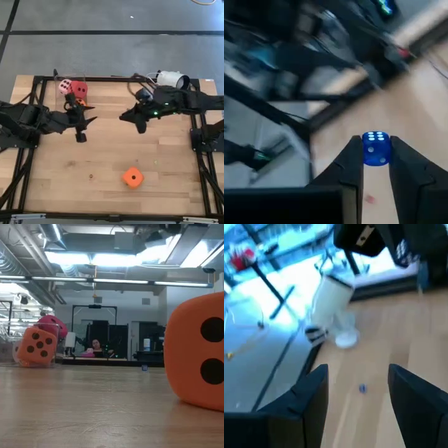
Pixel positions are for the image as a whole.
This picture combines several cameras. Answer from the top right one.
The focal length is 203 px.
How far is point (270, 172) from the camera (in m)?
0.737
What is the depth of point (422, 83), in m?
0.544
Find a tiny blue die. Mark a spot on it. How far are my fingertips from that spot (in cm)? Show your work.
Where the fingertips would meet: pixel (377, 145), depth ≈ 10.9 cm
Tiny blue die: pixel (376, 149), depth ≈ 9.9 cm
Forward = object depth − fingertip depth = 9.9 − 10.9 = -1.0 cm
Right of the fingertips ≈ -0.2 cm
Down from the fingertips ≈ 0.0 cm
Distance = √(forward² + right² + down²) = √((-1.0)² + (-0.2)² + 0.0²) = 1.0 cm
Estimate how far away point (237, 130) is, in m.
3.355
